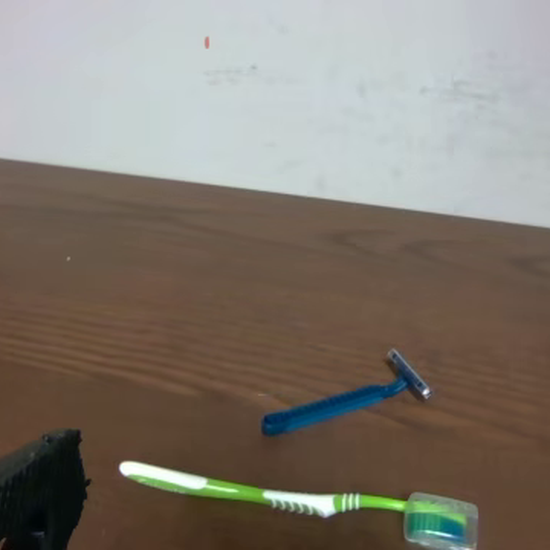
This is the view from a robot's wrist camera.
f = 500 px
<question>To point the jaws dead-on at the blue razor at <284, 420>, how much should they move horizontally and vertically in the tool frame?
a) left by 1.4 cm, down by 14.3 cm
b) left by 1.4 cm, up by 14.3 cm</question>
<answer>a</answer>
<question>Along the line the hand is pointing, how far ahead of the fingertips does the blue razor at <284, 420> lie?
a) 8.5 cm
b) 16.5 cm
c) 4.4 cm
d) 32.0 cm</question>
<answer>b</answer>
